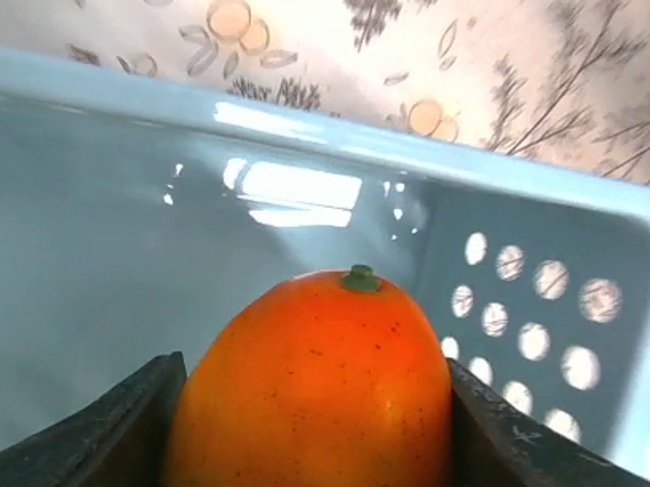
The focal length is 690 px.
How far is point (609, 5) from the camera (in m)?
0.199
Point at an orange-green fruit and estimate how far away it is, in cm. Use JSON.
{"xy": [309, 451], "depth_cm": 9.8}
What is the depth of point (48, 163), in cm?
16.9
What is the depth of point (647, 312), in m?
0.129
